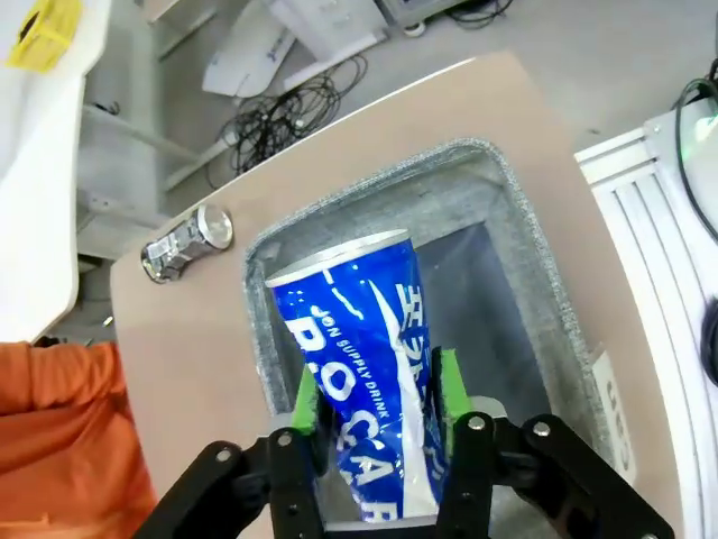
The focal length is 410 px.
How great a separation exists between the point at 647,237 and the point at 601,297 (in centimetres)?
17.9

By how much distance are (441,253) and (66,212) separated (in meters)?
0.710

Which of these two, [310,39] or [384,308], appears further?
[310,39]

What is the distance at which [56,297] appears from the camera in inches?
24.29

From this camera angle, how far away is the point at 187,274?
0.463 meters

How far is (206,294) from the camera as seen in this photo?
0.446 meters

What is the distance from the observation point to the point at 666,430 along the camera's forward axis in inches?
9.68

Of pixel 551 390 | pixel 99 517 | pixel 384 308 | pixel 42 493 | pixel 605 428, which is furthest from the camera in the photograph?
pixel 99 517

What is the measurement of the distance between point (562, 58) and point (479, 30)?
31.9cm

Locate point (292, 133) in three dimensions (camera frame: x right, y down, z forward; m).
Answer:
(-0.265, -0.565, 1.535)

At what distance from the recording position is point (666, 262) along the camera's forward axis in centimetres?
36.9

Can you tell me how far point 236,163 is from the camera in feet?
5.381

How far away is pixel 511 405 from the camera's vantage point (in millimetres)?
298

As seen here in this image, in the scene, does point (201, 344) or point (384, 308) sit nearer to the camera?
point (384, 308)

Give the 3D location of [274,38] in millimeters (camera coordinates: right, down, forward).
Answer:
(-371, -1034, 1548)

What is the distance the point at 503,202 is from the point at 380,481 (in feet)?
0.782

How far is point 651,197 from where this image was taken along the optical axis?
1.258 ft

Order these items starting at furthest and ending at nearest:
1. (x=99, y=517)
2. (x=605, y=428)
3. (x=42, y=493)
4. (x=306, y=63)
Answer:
(x=306, y=63), (x=99, y=517), (x=42, y=493), (x=605, y=428)

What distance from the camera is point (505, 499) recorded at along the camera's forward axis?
28.1 cm

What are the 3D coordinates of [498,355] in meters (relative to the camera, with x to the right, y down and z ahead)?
(0.111, 0.064, 0.308)

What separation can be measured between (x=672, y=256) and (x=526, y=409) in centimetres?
26.8

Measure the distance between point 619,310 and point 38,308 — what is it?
94.5cm
